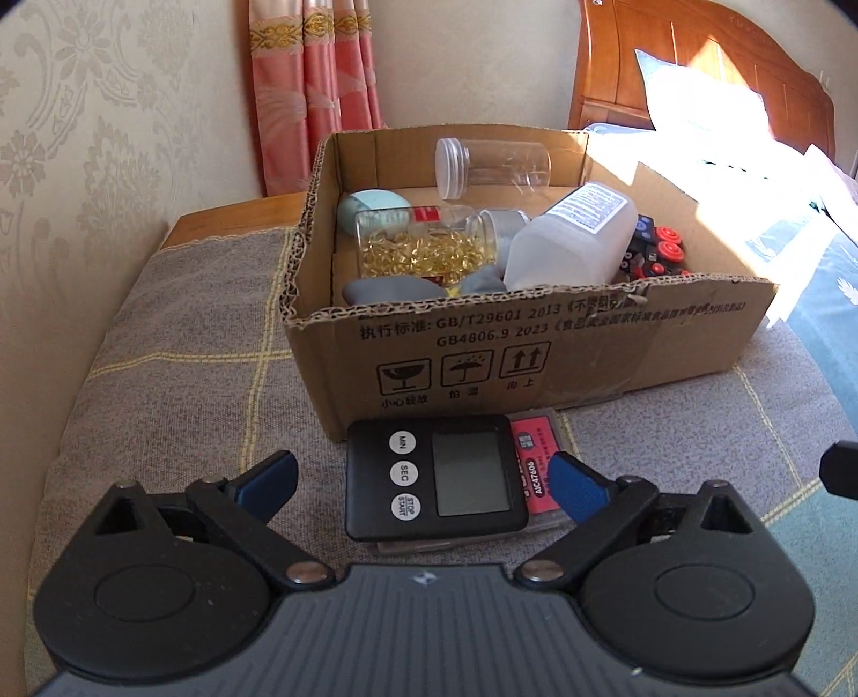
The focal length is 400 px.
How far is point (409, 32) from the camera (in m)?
0.945
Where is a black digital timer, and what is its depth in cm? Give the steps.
Pixel: (418, 477)
Opposite edges: (346, 482), (520, 475)
Span in the image = √((520 − 346)² + (482 − 475)²) = 174 px
Real span ≈ 6.9 cm
Distance = focal length × real span / span in the image = 400 × 6.9 / 174 = 15.9 cm
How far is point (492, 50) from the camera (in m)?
1.018
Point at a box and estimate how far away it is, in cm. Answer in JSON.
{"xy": [540, 347], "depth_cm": 15.4}
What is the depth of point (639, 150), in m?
0.869
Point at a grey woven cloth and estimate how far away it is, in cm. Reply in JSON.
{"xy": [194, 388], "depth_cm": 19.7}
